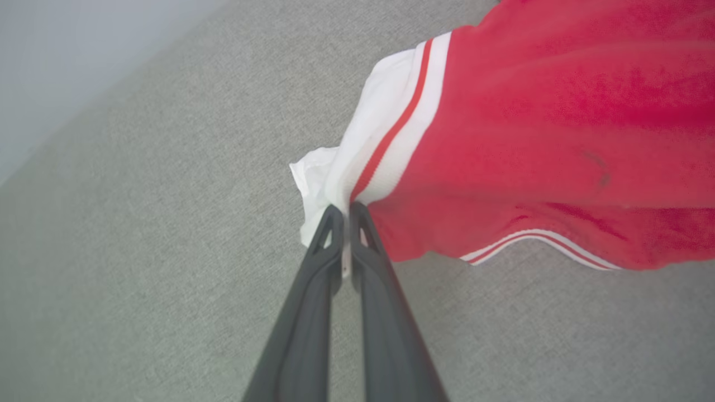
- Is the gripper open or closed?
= The gripper is closed, with its tips pinched together on the fabric.
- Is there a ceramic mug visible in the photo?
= No, there is no ceramic mug visible.
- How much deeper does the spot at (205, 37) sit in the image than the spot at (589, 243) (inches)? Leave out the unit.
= 3.9
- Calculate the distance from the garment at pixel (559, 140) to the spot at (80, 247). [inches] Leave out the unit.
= 13.7
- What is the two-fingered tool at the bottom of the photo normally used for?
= Grasping and holding objects.
